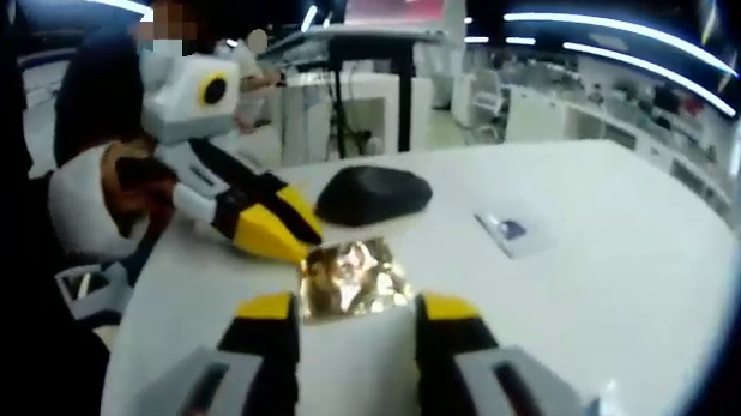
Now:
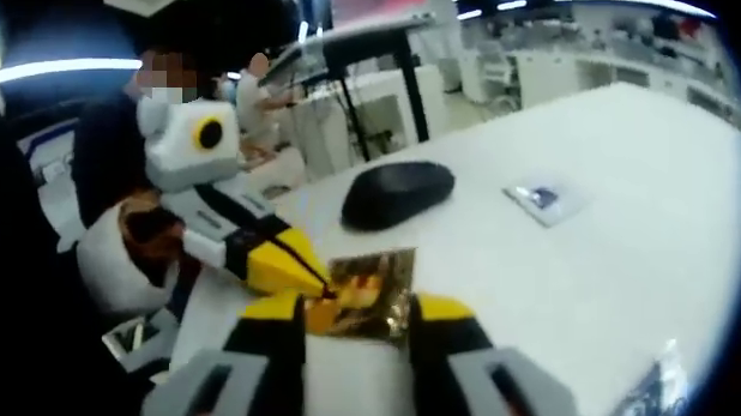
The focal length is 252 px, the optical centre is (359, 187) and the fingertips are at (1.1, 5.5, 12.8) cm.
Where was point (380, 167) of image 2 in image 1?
[363, 166]
